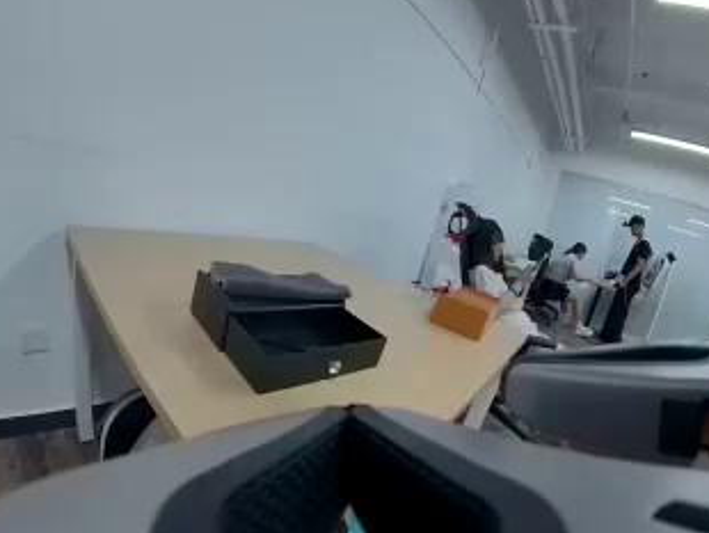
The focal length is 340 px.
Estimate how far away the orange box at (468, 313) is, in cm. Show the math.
Real span ≈ 15.2 cm
Opposite edges: (434, 300), (492, 322)
Apparent span = √((492 - 434)² + (322 - 300)²) = 62 px
Depth = focal length · real span / apparent span = 340 · 15.2 / 62 = 83.4 cm
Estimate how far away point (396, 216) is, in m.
2.055
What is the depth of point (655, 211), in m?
3.578
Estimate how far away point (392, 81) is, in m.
1.683
